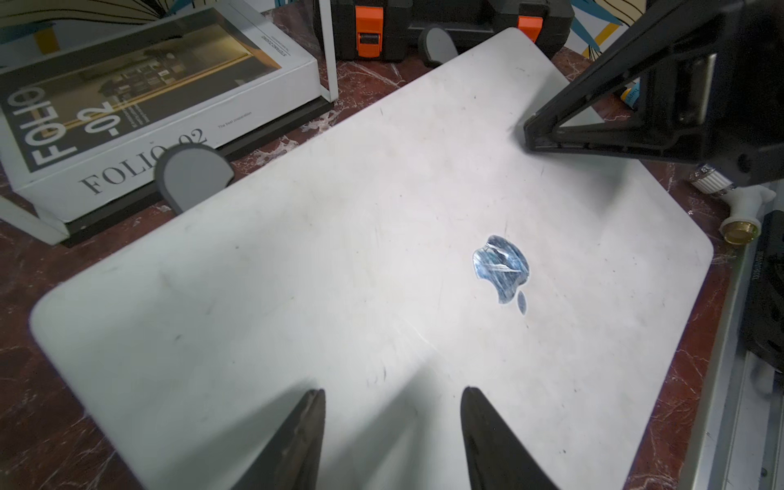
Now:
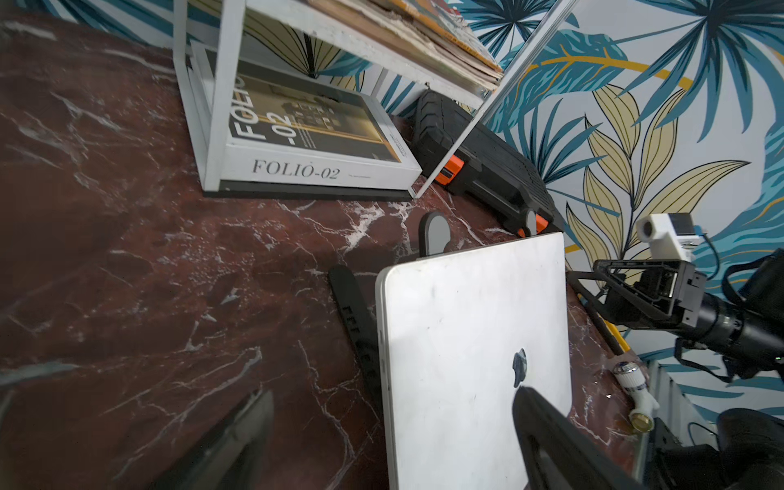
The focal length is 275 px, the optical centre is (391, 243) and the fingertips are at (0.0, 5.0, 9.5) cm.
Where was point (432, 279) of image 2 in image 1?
[157, 263]
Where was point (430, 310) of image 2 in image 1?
[171, 311]
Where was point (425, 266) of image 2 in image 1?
[129, 253]
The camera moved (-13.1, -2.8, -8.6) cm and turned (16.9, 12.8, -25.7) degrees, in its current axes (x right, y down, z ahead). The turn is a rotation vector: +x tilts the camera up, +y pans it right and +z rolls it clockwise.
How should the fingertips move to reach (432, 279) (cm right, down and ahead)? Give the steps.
Same point in image 1: (157, 263)
Lens distortion: small
Corrected for the turn = (157, 263) rotated by (-16.9, -12.8, 25.7) degrees = (23, 210)
Disparity in x = 23 - 432 = -409 px
Pixels from centre = 23 - 391 = -368 px
Depth = (focal length × move right - pixels from centre × move ahead) / disparity = (275 × (-13.1) - (-368) × (-8.6)) / (-409) = (-3602.5 - 3164.8) / (-409) = -6767.3 / (-409) = 16.5 cm
Right of the camera ≈ 2.5 cm
Down from the camera ≈ 2.0 cm
From the fingertips = (right, down, depth) - fingertips = (2.5, 2.0, 16.5) - (0.0, 5.0, 9.5) = (2.5, -3.0, 7.0) cm
Would closing now pinch that exact spot? no
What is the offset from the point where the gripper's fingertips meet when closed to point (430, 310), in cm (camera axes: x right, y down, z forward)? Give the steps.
Same point in image 1: (171, 311)
Lens distortion: small
Corrected for the turn = (171, 311) rotated by (-16.9, -12.8, 25.7) degrees = (-11, 272)
Disparity in x = -11 - 430 = -441 px
Pixels from centre = -11 - 391 = -402 px
Depth = (focal length × move right - pixels from centre × move ahead) / disparity = (275 × (-13.1) - (-402) × (-8.6)) / (-441) = (-3602.5 - 3457.2) / (-441) = -7059.7 / (-441) = 16.0 cm
Right of the camera ≈ 2.3 cm
Down from the camera ≈ 3.6 cm
From the fingertips = (right, down, depth) - fingertips = (2.3, 3.6, 16.0) - (0.0, 5.0, 9.5) = (2.3, -1.4, 6.5) cm
Would closing now pinch that exact spot? no
